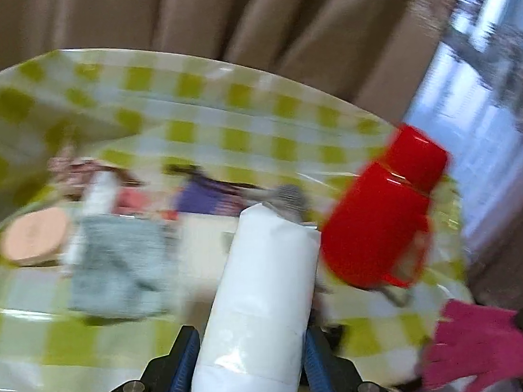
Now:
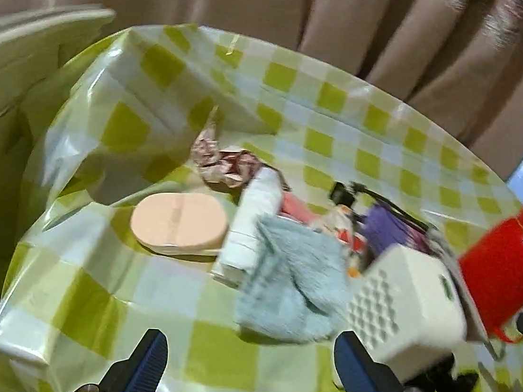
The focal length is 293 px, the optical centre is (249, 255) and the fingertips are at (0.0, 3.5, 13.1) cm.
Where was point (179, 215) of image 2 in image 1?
[34, 231]
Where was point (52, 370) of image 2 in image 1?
out of view
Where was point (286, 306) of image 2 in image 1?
[112, 289]
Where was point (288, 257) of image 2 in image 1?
[105, 247]
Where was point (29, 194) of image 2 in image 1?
out of view
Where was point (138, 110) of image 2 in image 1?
out of view
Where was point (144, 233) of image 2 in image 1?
[9, 252]
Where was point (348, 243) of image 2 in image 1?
[175, 220]
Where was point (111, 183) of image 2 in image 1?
out of view
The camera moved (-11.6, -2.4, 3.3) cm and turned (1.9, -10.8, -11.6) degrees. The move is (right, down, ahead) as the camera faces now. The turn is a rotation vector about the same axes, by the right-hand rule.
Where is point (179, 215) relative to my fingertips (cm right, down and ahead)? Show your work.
Same point in image 1: (34, 231)
Lens distortion: too large to triangulate
Depth by eye ≈ 28.8 cm
Right of the camera ≈ -7.1 cm
Down from the camera ≈ -4.0 cm
Offset = (right, down, depth) − fingertips = (-7.1, -4.0, 28.8) − (0.0, 3.5, 13.1) = (-7.1, -7.5, 15.7) cm
Is that point where the fingertips would close? no
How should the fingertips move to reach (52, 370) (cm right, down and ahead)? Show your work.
Same point in image 1: out of view, so can't triangulate
Depth by eye ≈ 15.5 cm
Right of the camera ≈ -13.4 cm
Down from the camera ≈ 7.9 cm
Offset = (right, down, depth) − fingertips = (-13.4, 7.9, 15.5) − (0.0, 3.5, 13.1) = (-13.4, 4.4, 2.4) cm
Is that point where the fingertips would close? no
